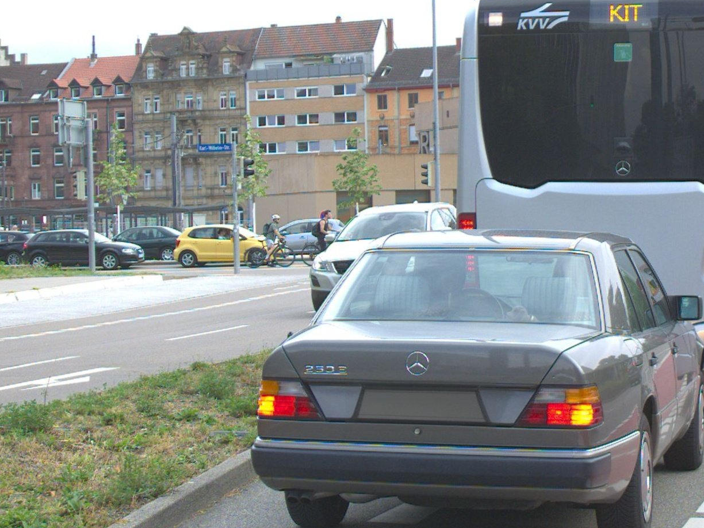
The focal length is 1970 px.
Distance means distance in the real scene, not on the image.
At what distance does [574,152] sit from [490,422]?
6.41m

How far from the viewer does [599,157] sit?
14295 mm

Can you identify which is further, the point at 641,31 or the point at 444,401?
the point at 641,31

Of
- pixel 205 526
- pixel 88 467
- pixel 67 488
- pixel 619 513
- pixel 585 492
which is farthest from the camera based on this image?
pixel 88 467

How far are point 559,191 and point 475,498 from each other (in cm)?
631

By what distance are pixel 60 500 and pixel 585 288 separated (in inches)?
113

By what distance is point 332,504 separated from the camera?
8607 mm

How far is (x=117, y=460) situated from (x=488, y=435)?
4.06 metres

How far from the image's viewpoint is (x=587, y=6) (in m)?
14.3

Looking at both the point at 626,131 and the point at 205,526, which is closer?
the point at 205,526

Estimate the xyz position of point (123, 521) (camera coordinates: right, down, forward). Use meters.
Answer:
(-1.08, 1.21, 9.37)

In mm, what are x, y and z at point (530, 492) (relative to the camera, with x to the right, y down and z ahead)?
(746, 948, 8251)

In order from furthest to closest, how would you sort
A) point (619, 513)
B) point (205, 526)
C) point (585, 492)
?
point (205, 526)
point (619, 513)
point (585, 492)

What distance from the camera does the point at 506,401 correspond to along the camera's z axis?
27.1ft

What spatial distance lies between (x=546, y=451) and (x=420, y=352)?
0.68 m

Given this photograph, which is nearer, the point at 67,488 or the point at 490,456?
the point at 490,456

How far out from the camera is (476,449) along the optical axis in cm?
822

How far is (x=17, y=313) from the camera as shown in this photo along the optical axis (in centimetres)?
3470

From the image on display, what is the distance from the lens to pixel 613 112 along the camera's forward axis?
46.8 feet

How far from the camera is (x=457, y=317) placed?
10.3m

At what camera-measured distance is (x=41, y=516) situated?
9.43 meters

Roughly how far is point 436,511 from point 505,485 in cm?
32

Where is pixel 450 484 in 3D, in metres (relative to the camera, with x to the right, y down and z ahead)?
(0.41, 0.92, 8.29)
